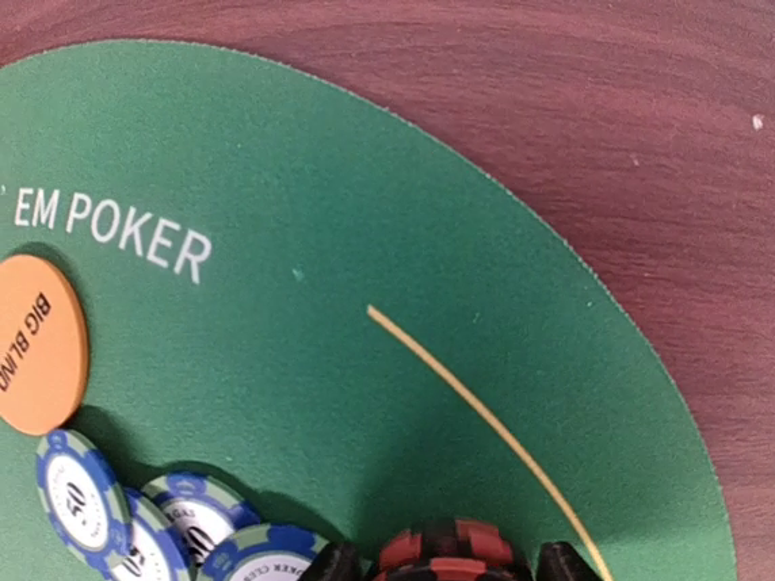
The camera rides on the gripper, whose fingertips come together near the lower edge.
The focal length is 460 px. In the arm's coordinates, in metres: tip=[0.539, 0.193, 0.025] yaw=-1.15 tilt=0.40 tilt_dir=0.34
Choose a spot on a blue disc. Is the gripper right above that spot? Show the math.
Blue disc: at (83, 497)
Spot straight below the gripper: (447, 568)
Error right in the image ~ -0.095 m
Error up in the image ~ 0.011 m
Image right, in the arm's axes = (cos(yaw), sin(yaw)) = (cos(-1.15), sin(-1.15)) = (0.408, -0.913)
Image up, in the arm's axes = (-sin(yaw), cos(yaw)) = (0.913, 0.408)
Move = error right * image right + error up * image up = -0.095 * (0.408, -0.913) + 0.011 * (0.913, 0.408) = (-0.029, 0.091) m
Target = tip + move = (0.539, 0.193) + (-0.029, 0.091) = (0.510, 0.284) m
Length of the move = sqrt((-0.029)**2 + 0.091**2) = 0.096 m
Lined up (within 0.02 m)? 0.096 >= 0.02, so no
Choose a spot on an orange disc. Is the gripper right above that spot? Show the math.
Orange disc: at (44, 331)
Spot straight below the gripper: (447, 568)
Error right in the image ~ -0.103 m
Error up in the image ~ 0.055 m
Image right, in the arm's axes = (cos(yaw), sin(yaw)) = (cos(-1.15), sin(-1.15)) = (0.408, -0.913)
Image up, in the arm's axes = (-sin(yaw), cos(yaw)) = (0.913, 0.408)
Move = error right * image right + error up * image up = -0.103 * (0.408, -0.913) + 0.055 * (0.913, 0.408) = (0.008, 0.116) m
Target = tip + move = (0.539, 0.193) + (0.008, 0.116) = (0.547, 0.309) m
Length of the move = sqrt(0.008**2 + 0.116**2) = 0.116 m
Lined up (within 0.02 m)? 0.116 >= 0.02, so no
